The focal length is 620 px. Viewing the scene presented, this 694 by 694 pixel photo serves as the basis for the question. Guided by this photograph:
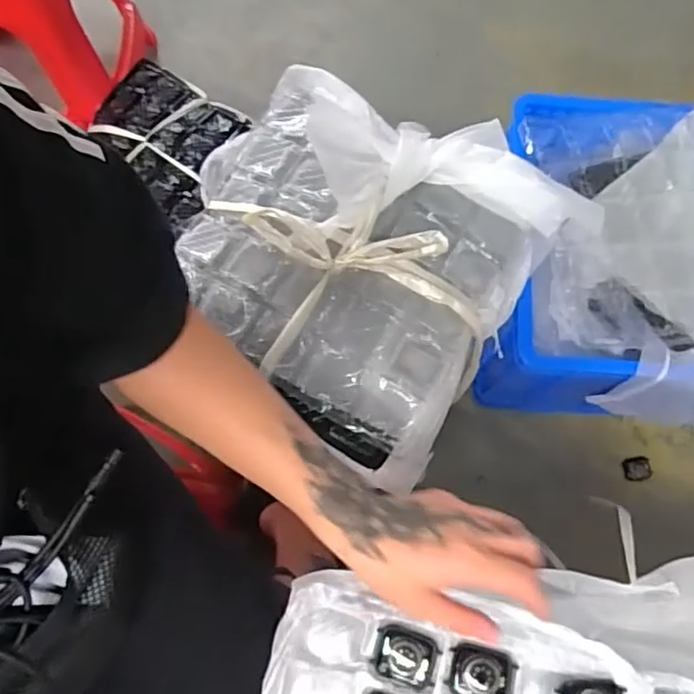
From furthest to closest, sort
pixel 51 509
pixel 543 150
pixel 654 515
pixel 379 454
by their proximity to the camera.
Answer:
pixel 654 515
pixel 543 150
pixel 379 454
pixel 51 509

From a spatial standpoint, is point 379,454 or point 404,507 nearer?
point 404,507

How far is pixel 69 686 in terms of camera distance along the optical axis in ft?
1.27

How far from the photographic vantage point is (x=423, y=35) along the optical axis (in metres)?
1.29

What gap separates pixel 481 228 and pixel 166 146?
49.1 centimetres

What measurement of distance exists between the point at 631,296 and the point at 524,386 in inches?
9.18

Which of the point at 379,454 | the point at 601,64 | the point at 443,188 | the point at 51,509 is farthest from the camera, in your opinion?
the point at 601,64

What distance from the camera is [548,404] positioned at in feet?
3.29

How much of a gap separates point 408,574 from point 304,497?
0.275 feet

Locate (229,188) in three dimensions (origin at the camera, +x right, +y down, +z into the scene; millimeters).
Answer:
(-129, -173, 678)

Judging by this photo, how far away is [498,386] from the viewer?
0.98 meters

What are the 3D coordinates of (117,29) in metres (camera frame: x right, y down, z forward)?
(-0.445, -0.617, 1.203)

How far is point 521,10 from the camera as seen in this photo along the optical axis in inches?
52.21

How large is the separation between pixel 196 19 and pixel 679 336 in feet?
3.61

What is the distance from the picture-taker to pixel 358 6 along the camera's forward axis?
125.8cm

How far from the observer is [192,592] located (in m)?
0.48

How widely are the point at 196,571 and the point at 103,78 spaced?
85.9cm

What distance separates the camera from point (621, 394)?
2.661ft

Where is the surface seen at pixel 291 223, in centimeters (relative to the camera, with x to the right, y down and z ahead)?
(-5.8, -12.7, 63.7)

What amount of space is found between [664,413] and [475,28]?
34.96 inches

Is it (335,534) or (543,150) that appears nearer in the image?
(335,534)

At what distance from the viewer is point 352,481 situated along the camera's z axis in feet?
1.43

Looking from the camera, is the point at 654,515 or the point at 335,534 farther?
the point at 654,515
